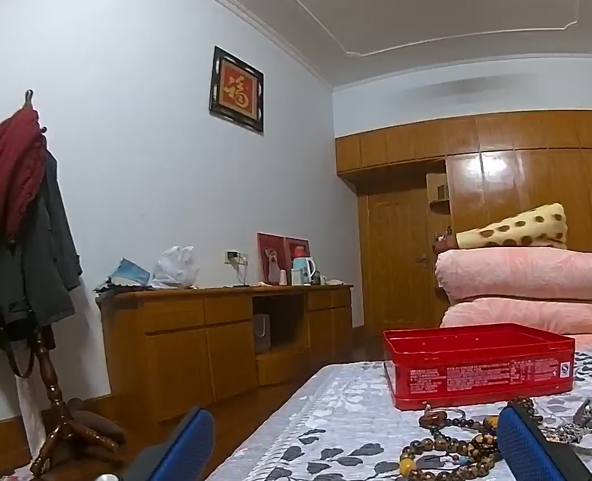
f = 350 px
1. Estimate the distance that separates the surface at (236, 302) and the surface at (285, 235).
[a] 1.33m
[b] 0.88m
a
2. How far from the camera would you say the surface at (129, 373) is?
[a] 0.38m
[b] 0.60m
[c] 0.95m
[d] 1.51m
d
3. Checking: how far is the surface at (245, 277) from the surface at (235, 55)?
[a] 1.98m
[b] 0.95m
a
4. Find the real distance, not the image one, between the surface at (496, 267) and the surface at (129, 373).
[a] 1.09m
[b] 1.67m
b
